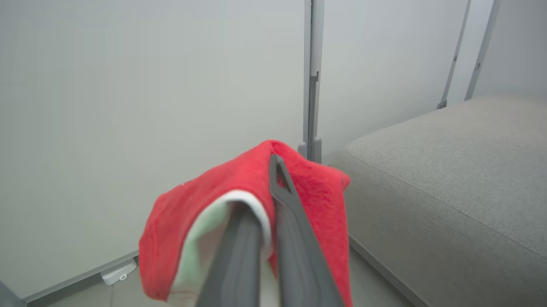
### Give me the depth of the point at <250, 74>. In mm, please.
612mm.

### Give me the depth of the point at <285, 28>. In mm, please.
615mm.

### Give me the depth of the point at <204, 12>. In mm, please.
493mm.

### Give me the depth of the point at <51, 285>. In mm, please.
520mm.

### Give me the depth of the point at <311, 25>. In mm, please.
668mm.

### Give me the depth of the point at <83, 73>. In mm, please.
417mm.

